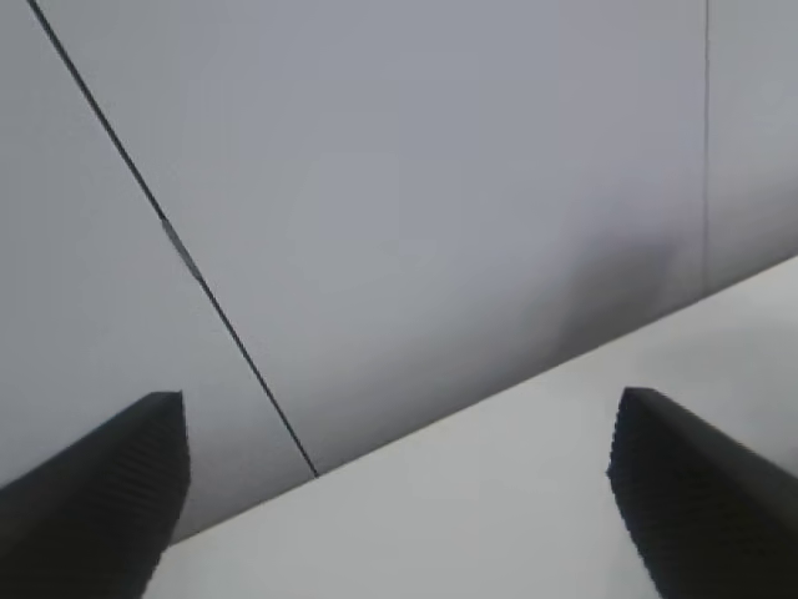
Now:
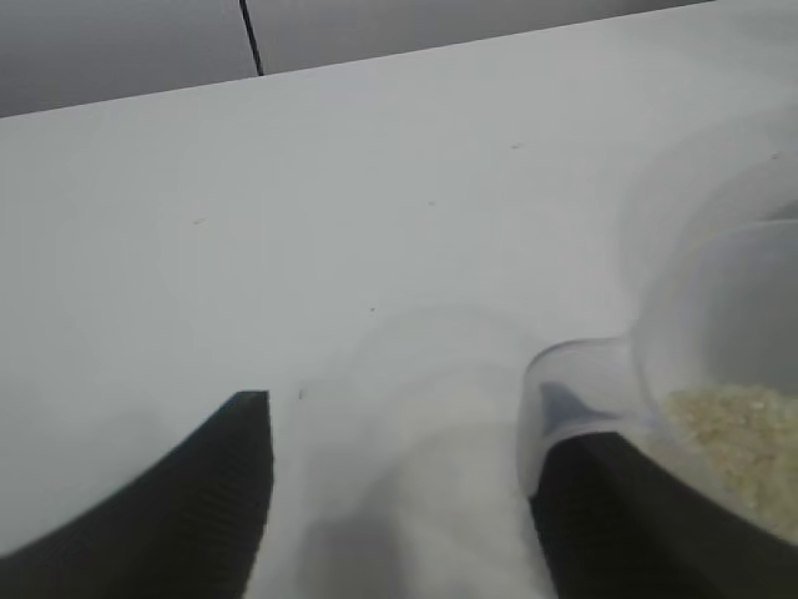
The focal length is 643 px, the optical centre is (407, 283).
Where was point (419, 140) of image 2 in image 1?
[431, 543]
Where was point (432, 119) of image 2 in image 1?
[436, 516]
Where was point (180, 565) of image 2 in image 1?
on the gripper
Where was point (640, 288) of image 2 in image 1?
out of view
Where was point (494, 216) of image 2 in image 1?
out of view
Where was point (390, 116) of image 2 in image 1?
[405, 518]
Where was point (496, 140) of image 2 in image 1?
[488, 533]
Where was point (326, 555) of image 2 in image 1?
out of view
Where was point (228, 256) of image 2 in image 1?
out of view
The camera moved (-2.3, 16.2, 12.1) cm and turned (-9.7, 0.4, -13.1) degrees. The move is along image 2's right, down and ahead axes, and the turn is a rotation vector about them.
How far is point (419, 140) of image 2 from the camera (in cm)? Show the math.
Match in image 1: (431, 543)
Lens distortion: small
With the camera's turn undone = (431, 543) rotated by (9.7, -0.4, 13.1) degrees = (381, 423)
Shift in y = 423 - 140 = 283 px
Pixels from centre = 423 - 283 = 140 px
Depth = (focal length · move down - pixels from centre · move ahead) / shift = (643 · 16.2 - 140 · 12.1) / 283 = (10416.6 - 1694) / 283 = 8722.6 / 283 = 30.8 cm
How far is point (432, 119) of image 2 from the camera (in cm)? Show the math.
Match in image 1: (436, 516)
Lens distortion: small
With the camera's turn undone = (436, 516) rotated by (9.7, -0.4, 13.1) degrees = (391, 400)
Shift in y = 400 - 119 = 281 px
Pixels from centre = 400 - 283 = 117 px
Depth = (focal length · move down - pixels from centre · move ahead) / shift = (643 · 16.2 - 117 · 12.1) / 281 = (10416.6 - 1415.7) / 281 = 9000.9 / 281 = 32.0 cm
